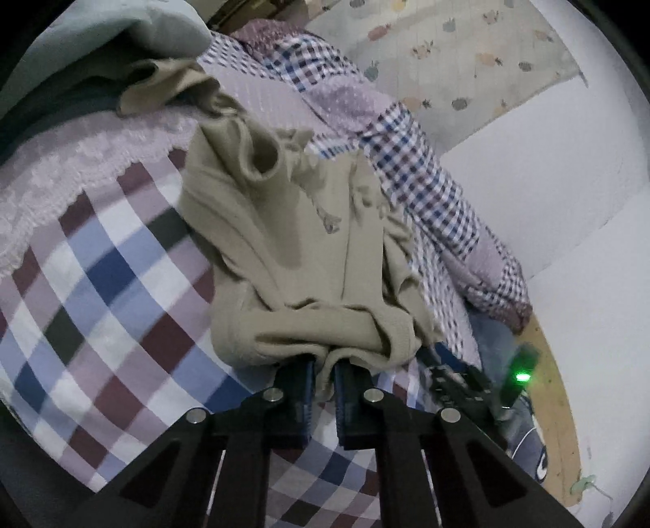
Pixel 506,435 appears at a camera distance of 6.4 inches.
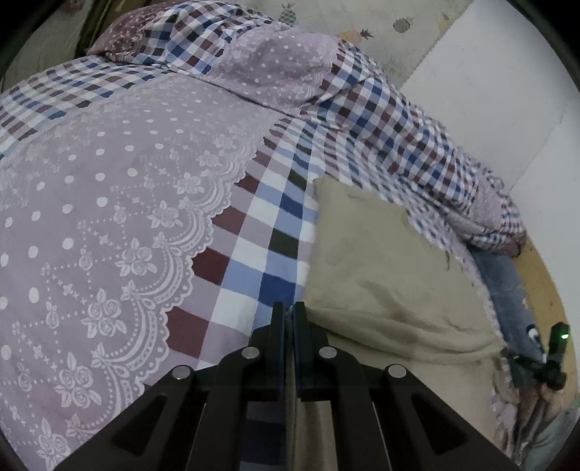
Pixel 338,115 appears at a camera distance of 17.3 inches.
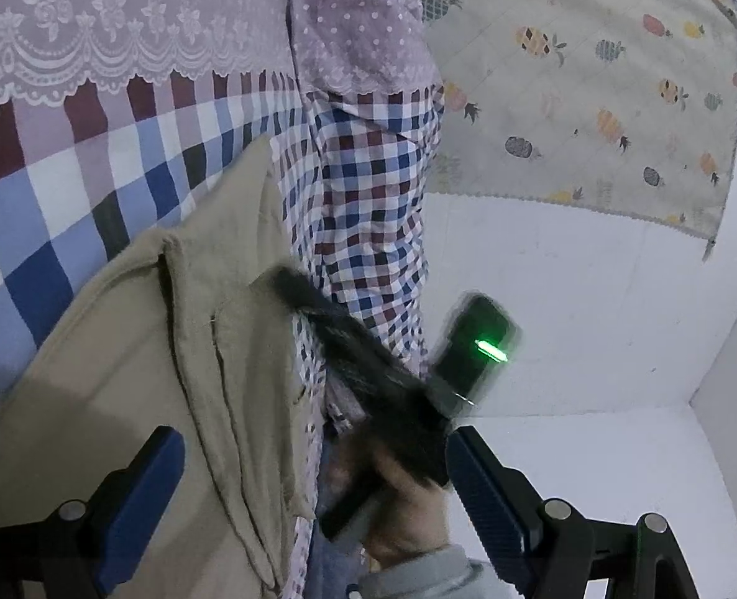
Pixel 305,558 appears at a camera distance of 31.4 inches.
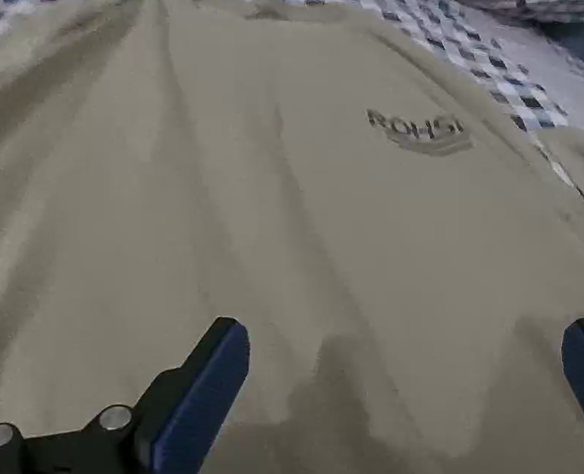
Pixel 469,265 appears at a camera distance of 8.8 inches.
